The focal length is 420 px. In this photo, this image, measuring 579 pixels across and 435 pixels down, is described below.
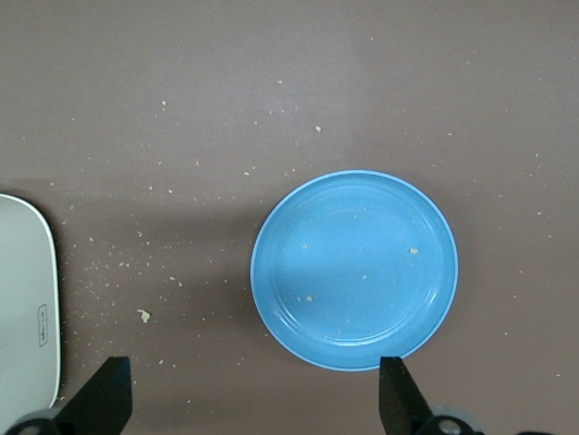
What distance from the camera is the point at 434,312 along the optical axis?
1.382 feet

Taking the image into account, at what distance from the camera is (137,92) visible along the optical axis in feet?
1.288

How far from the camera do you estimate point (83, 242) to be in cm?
41.2

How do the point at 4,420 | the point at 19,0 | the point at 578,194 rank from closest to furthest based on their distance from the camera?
the point at 4,420, the point at 19,0, the point at 578,194

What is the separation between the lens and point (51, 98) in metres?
0.390

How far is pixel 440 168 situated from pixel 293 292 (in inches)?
7.52

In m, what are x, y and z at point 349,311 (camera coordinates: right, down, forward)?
(0.061, 0.094, 0.430)

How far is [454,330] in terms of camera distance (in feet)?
1.464

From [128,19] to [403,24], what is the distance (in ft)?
0.845

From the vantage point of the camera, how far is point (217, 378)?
44.2cm

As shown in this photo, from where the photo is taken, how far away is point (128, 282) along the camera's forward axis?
42.1 centimetres

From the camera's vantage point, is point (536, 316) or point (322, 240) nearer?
point (322, 240)

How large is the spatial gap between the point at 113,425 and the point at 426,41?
1.308 feet

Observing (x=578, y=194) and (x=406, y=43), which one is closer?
(x=406, y=43)

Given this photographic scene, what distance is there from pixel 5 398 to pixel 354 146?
36.6cm

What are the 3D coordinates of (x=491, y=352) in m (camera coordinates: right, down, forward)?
(0.214, 0.143, 0.452)

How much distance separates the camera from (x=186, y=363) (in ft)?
1.435

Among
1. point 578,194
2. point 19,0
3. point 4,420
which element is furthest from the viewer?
point 578,194

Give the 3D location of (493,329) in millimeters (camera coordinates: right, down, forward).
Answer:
(215, 118, 448)

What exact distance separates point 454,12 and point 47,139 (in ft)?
1.334

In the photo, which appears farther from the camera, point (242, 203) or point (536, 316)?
point (536, 316)

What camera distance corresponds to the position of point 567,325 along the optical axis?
0.451m

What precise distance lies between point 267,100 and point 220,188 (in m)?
0.095
